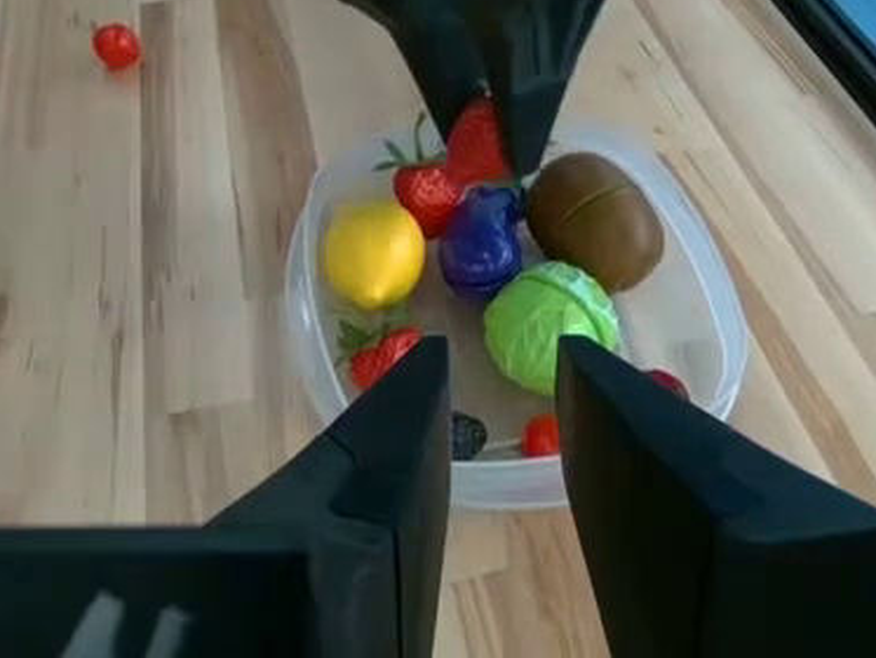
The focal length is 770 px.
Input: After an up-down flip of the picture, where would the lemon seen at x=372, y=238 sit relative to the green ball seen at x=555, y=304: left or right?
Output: left
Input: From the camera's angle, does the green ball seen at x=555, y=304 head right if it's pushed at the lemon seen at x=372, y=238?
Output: no
